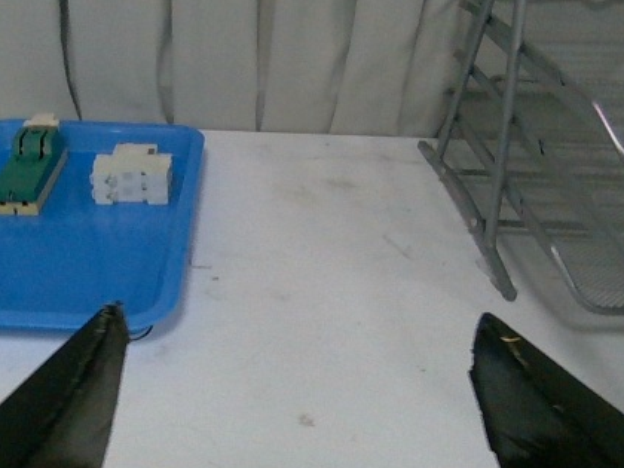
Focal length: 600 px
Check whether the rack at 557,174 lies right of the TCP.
yes

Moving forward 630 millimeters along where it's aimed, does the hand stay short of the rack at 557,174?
no

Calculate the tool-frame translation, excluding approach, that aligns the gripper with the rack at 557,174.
235 millimeters to the right and 147 millimeters down

